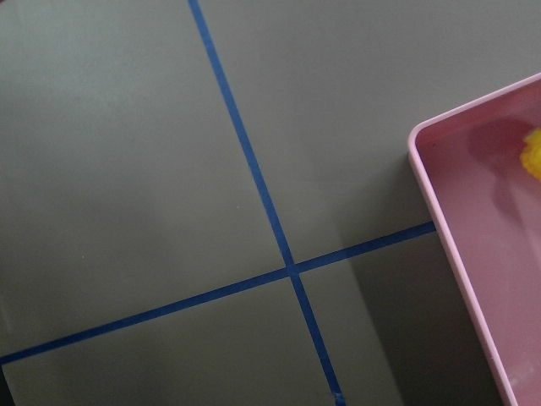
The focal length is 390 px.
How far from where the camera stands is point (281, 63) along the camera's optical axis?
391 millimetres

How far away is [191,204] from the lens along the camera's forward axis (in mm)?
423

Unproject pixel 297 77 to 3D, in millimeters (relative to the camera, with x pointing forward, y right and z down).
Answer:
(388, 26, -126)

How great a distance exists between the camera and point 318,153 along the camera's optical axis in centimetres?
38.8

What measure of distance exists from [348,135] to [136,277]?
0.918 feet

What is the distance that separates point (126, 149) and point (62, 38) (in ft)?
0.490

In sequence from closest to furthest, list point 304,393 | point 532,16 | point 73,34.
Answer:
point 532,16, point 304,393, point 73,34

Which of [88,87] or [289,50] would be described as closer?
[289,50]

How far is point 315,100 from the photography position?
0.385 metres

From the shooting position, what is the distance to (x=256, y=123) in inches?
15.78

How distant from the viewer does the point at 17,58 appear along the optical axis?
46.3cm

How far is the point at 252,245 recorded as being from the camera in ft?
1.348

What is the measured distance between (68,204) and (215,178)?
0.187m

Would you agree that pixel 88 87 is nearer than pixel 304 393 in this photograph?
No

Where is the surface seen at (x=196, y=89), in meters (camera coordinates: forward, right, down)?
(0.413, -0.078, -0.122)

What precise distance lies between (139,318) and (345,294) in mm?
235

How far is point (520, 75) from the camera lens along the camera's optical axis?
13.48 inches

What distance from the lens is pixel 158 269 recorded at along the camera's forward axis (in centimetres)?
43.8

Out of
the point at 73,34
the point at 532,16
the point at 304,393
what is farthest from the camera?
the point at 73,34

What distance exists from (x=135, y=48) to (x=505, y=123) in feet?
1.231

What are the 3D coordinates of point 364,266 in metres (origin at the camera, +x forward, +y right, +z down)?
(0.385, 0.092, 0.059)

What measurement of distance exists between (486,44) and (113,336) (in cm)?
48.9

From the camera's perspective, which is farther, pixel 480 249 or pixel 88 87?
pixel 88 87
